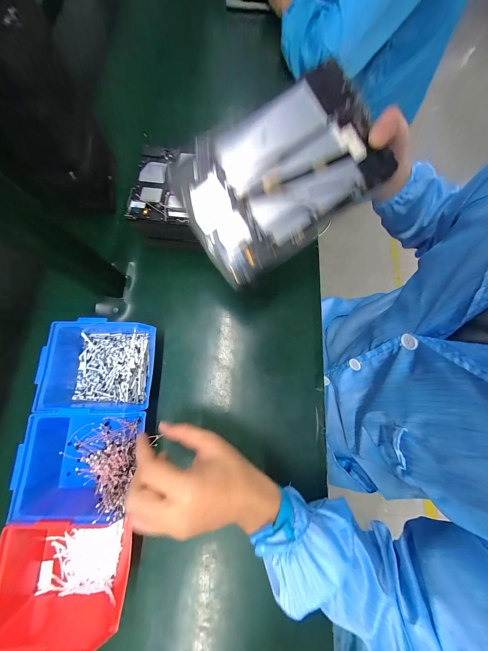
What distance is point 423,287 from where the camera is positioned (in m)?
0.264

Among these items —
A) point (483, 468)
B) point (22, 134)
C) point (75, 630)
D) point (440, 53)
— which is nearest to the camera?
point (483, 468)

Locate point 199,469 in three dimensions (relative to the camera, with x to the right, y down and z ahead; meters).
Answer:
(-0.044, 0.141, 0.204)

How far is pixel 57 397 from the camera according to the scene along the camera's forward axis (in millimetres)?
311

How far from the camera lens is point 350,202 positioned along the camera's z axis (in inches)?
9.87

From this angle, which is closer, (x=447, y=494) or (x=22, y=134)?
(x=447, y=494)

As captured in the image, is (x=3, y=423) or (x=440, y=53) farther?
(x=3, y=423)

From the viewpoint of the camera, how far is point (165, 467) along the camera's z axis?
196 millimetres

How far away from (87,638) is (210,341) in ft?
1.178

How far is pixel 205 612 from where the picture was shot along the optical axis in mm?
275

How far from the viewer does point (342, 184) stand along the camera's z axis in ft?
0.804

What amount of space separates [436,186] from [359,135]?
18.7cm

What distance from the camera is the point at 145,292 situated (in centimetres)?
37.9

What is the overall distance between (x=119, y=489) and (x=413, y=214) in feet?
1.961

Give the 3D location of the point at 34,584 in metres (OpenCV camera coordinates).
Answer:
(-0.277, 0.342, 0.275)

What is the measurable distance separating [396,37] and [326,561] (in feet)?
3.040

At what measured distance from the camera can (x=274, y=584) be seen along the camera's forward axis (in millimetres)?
219

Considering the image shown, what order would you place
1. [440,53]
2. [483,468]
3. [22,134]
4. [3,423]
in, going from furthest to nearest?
[3,423]
[440,53]
[22,134]
[483,468]

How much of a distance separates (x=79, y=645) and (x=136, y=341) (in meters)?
0.334

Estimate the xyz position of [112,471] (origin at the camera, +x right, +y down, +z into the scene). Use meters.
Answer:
(-0.165, 0.182, 0.260)

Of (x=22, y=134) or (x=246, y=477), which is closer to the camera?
(x=246, y=477)

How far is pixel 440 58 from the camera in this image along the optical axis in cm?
51.9

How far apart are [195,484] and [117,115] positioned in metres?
0.941
